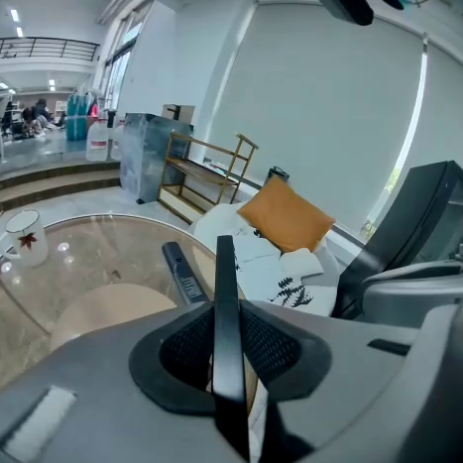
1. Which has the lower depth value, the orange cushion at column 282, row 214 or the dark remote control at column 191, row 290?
The dark remote control.
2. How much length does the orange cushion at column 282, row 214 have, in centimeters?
50.1 cm.
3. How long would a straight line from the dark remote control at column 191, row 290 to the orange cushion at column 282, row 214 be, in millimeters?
788 mm.
